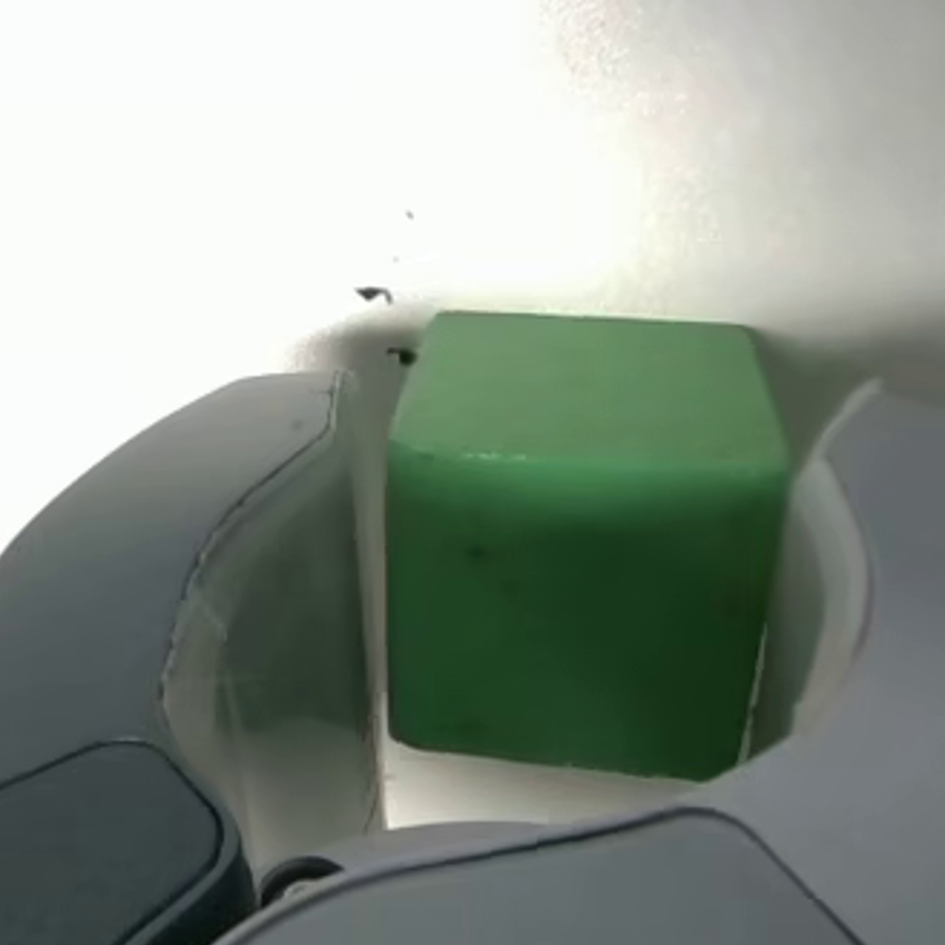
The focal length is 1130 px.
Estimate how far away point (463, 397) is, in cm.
12.1
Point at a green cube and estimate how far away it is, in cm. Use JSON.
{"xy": [584, 527], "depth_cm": 11.0}
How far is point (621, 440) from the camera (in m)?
0.11
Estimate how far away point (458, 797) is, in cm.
18.6
